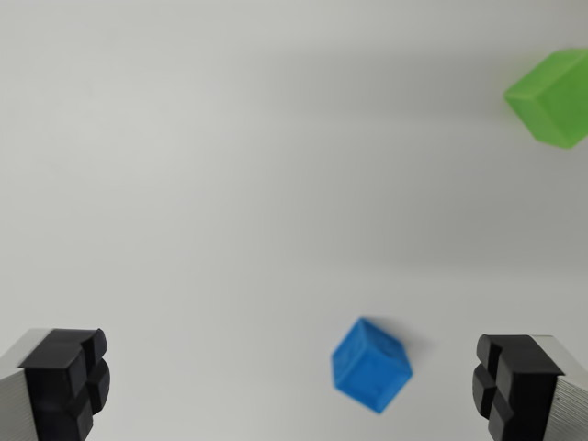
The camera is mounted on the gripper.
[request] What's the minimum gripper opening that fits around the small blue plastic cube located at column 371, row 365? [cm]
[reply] Maybe 7.4 cm.
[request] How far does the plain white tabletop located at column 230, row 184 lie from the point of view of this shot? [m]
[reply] Roughly 0.433 m from the viewpoint.
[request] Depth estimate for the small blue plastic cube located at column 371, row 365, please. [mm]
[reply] It's about 431 mm away.
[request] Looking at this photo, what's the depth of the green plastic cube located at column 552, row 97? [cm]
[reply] Roughly 35.9 cm.
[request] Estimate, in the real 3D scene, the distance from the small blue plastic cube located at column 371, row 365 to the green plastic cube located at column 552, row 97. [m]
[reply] I get 0.270 m.
